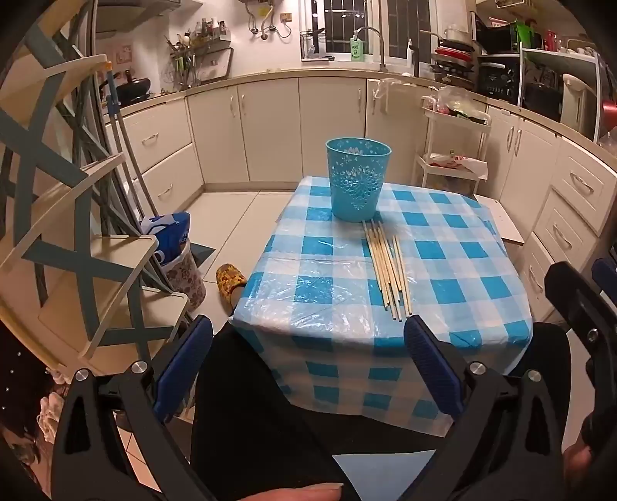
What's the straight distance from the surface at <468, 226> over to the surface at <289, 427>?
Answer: 57.0 cm
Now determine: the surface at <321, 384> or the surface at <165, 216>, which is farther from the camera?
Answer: the surface at <165, 216>
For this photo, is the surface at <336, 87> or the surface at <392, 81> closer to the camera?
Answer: the surface at <392, 81>
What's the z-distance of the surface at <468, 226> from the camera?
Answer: 48.6 cm
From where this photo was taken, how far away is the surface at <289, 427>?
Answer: 26.9 cm
